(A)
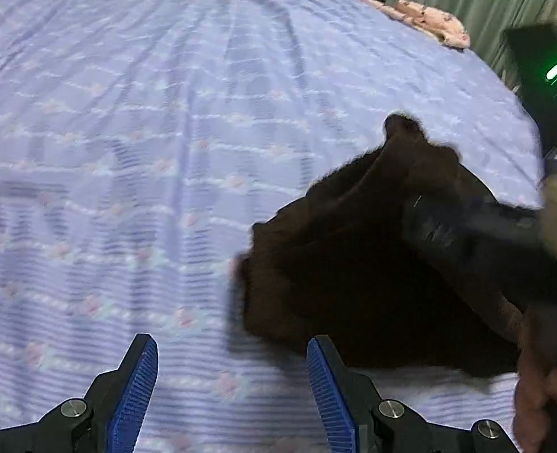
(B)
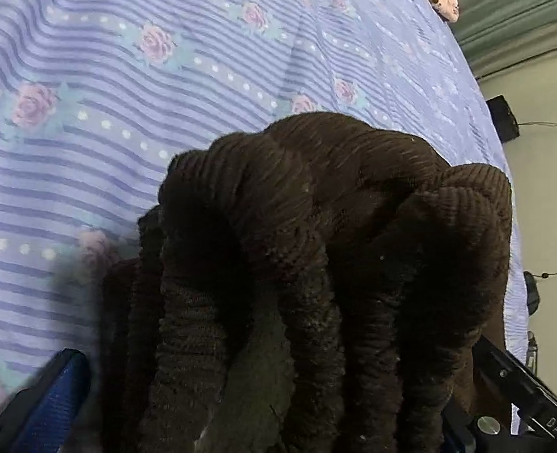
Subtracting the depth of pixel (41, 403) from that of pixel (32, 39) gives 0.03 m.
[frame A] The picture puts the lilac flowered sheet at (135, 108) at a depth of 0.39 m.
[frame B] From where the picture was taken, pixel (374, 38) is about 0.29 m away.
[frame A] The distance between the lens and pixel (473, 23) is 1.68 m.
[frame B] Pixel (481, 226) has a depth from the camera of 0.06 m.
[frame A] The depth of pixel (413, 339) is 0.25 m.
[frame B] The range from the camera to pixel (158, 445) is 0.06 m.
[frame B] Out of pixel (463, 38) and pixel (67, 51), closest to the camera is pixel (67, 51).
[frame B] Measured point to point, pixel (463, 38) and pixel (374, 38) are 2.19 m apart.
